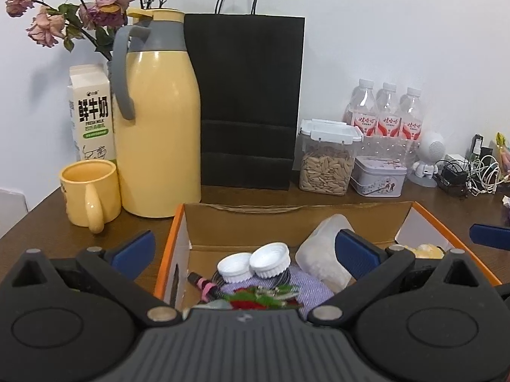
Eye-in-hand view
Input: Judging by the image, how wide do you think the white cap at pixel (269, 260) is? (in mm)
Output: ~39 mm.
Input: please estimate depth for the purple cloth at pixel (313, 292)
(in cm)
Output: ~24.3 cm.
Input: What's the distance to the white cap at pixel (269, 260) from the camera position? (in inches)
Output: ~10.4 in.
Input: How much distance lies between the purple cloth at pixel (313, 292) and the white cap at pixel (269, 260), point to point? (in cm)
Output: ~5.4 cm.
